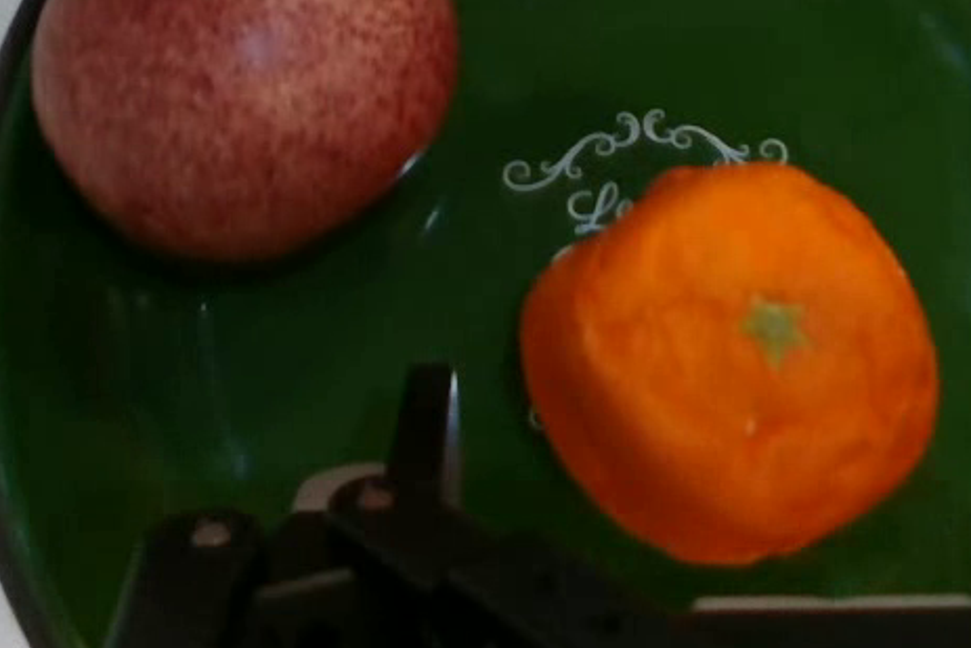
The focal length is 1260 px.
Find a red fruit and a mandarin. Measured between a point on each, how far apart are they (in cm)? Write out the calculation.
Red fruit: pixel (244, 61), depth: about 18.1 cm
Mandarin: pixel (730, 355), depth: about 18.5 cm
Difference in the image plane: about 8.2 cm
Depth difference = 18.5 - 18.1 = 0.4 cm
Distance = sqrt(difference in the image plane^2 + depth difference^2) = sqrt(8.2^2 + 0.4^2) = 8.2 cm
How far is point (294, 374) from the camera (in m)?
0.228
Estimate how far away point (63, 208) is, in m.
0.212
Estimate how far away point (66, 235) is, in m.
0.213
